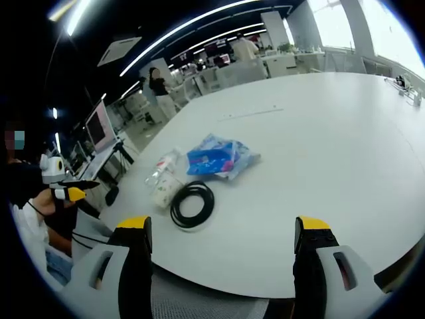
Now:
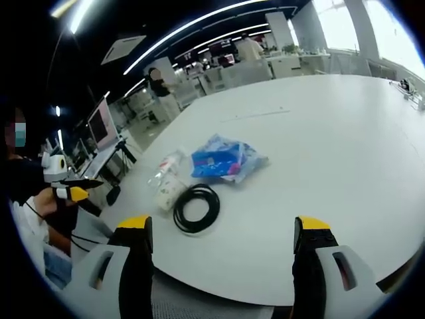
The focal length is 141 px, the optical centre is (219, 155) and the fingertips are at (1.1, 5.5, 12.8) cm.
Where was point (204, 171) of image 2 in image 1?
[199, 168]
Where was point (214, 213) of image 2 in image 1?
[208, 209]
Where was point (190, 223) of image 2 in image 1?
[186, 219]
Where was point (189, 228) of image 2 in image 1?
[185, 224]
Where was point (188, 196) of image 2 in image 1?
[184, 193]
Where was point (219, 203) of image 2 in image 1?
[213, 199]
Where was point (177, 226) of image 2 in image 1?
[174, 222]
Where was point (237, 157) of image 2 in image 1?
[230, 155]
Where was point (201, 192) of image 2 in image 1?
[196, 189]
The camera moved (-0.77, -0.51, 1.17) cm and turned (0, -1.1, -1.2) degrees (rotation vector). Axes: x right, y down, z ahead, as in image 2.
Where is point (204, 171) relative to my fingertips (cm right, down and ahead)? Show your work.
In image 1: (199, 168)
Lens distortion: small
Without the rotation = (199, 168) rotated by (0, 1.1, 1.2) degrees = (201, 168)
Shift in x = 201 - 204 = -3 px, too small to triangulate
Estimated depth ≈ 34.3 cm
Right of the camera = (x - centre x) × depth / focal length = (204 - 219) × 34.3 / 141 = -3.6 cm
Down from the camera = (y - centre y) × depth / focal length = (171 - 155) × 34.3 / 141 = 3.9 cm
Offset = (right, down, depth) - fingertips = (-3.6, 3.9, 34.3) - (1.1, 5.5, 12.8) = (-4.7, -1.6, 21.5) cm
Between the fingers? no
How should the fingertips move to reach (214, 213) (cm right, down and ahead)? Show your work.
In image 1: (208, 209)
Lens distortion: small
Without the rotation = (208, 209) rotated by (0, 1.1, 1.2) degrees = (210, 209)
Shift in x = 210 - 214 = -4 px, too small to triangulate
Estimated depth ≈ 26.3 cm
Right of the camera ≈ -1.1 cm
Down from the camera ≈ 11.6 cm
Offset = (right, down, depth) - fingertips = (-1.1, 11.6, 26.3) - (1.1, 5.5, 12.8) = (-2.2, 6.1, 13.5) cm
Between the fingers? no
